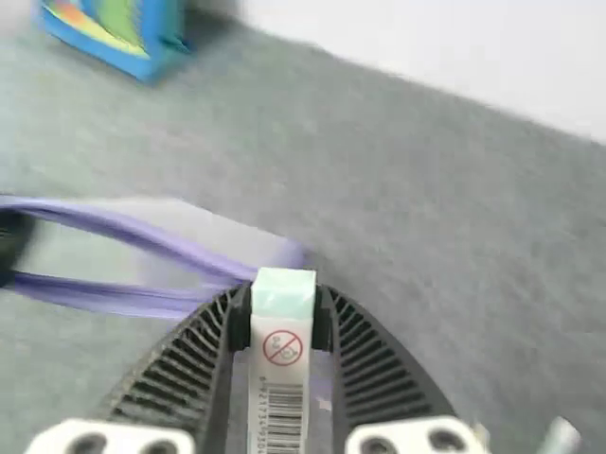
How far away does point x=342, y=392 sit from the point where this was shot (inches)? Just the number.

3.6

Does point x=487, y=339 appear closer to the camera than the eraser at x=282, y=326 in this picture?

Nope

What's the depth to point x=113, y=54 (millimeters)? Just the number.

536

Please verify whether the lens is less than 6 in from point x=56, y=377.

Nope

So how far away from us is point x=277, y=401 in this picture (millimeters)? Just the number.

129

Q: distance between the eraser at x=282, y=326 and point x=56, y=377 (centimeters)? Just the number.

29.3

